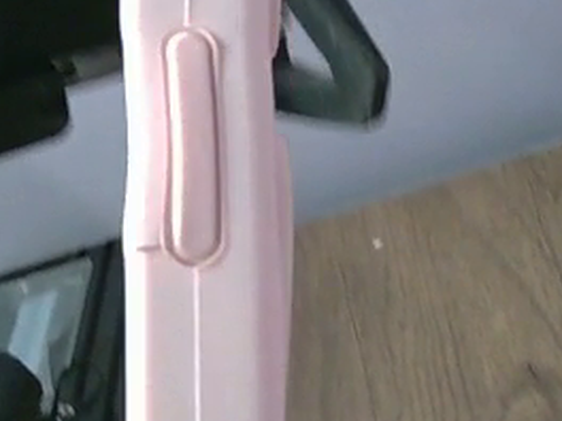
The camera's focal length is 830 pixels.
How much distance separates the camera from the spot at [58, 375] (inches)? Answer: 25.9 inches
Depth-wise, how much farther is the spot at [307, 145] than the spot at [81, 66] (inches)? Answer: 19.7 inches
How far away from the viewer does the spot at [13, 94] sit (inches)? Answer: 8.4 inches
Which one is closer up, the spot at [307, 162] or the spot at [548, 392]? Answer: the spot at [548, 392]
